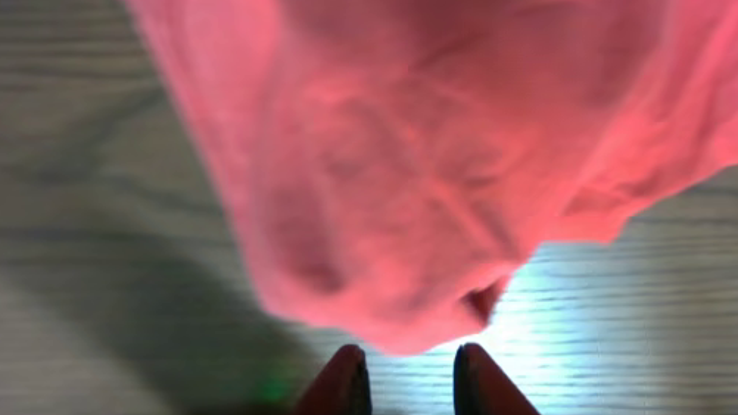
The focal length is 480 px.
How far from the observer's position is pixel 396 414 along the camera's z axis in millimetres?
262

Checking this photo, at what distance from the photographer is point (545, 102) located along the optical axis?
0.644 ft

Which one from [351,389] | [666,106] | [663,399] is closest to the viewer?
[351,389]

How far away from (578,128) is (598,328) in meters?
0.10

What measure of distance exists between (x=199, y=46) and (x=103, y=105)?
0.196 ft

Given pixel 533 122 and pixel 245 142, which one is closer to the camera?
pixel 533 122

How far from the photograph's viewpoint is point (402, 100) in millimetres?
201

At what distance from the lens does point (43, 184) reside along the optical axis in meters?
0.26

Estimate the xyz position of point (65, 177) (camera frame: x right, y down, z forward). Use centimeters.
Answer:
(-15.4, -1.6, 25.7)

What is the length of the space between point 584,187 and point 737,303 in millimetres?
96

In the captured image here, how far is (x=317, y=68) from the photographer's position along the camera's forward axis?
0.20m

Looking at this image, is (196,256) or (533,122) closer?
(533,122)

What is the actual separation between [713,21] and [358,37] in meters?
0.15

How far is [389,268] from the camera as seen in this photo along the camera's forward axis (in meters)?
0.21

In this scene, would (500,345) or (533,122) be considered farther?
(500,345)

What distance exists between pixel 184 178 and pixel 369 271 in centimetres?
10.6

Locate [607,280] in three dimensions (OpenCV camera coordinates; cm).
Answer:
(11.5, 3.5, 22.1)

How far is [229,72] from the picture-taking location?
22.4 centimetres

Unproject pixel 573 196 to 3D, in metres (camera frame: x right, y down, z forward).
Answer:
(0.092, -0.005, 0.208)

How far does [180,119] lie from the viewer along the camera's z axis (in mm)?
237

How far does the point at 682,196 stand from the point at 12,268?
34.7 centimetres

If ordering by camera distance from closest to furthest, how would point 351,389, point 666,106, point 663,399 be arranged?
point 351,389 < point 666,106 < point 663,399

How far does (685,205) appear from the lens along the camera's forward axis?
20.4 cm
